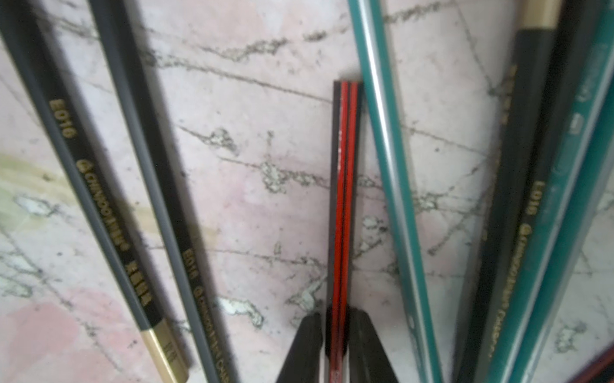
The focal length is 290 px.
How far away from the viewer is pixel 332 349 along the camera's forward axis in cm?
9.7

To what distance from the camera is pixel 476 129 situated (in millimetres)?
73

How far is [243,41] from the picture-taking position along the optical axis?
7.1 cm

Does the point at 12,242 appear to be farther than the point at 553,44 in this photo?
Yes

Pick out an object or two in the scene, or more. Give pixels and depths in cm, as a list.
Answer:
- teal pencil (388, 162): 7.5 cm
- red-and-black striped pencil (343, 201): 8.1 cm

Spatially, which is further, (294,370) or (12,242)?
(12,242)

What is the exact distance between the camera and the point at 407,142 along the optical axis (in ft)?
0.250

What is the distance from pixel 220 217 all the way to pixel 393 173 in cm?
5.1

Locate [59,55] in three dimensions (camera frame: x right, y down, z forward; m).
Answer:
(-0.061, -0.032, 0.076)

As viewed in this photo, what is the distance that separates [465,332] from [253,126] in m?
0.092

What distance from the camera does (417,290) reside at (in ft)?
0.290

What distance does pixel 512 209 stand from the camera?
7.2 centimetres

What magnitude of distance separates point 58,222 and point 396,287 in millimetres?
103

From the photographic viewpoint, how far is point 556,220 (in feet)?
0.245

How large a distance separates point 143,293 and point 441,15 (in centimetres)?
10.9

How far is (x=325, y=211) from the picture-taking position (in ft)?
0.281

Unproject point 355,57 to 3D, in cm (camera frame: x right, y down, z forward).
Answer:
(1.2, -3.2, 7.0)

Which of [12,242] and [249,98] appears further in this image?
[12,242]
